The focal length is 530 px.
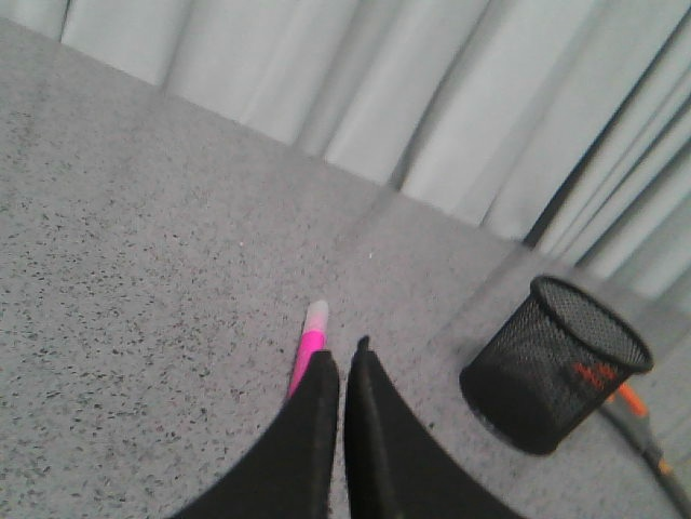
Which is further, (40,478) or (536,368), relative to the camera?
(536,368)

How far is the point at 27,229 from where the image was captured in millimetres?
310

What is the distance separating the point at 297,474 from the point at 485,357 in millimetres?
331

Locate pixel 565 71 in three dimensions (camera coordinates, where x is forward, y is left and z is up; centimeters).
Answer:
(61.6, -25.1, 19.0)

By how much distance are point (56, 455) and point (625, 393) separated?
479 millimetres

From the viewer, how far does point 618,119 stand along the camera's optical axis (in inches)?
27.84

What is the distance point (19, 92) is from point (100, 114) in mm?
60

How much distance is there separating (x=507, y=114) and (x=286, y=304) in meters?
0.405

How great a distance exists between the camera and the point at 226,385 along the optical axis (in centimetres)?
28.8

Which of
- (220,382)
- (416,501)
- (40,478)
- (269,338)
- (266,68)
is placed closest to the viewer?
(416,501)

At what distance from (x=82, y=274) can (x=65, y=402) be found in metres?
0.088

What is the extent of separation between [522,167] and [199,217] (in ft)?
1.609

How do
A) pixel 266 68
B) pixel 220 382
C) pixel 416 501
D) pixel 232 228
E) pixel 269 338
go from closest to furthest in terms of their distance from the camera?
pixel 416 501, pixel 220 382, pixel 269 338, pixel 232 228, pixel 266 68

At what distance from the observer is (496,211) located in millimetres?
771

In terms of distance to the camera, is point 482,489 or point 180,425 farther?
point 180,425

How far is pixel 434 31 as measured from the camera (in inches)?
22.75

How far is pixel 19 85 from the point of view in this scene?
1.420 ft

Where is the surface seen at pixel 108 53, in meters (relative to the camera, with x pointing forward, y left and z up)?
(0.549, 0.243, 0.188)

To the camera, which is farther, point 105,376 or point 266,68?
point 266,68

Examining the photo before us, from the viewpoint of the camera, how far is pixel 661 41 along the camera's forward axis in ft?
2.136

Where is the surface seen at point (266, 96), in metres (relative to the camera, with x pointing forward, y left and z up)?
(0.589, 0.088, 0.156)

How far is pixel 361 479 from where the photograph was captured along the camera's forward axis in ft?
0.287

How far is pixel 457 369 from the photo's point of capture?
1.340ft
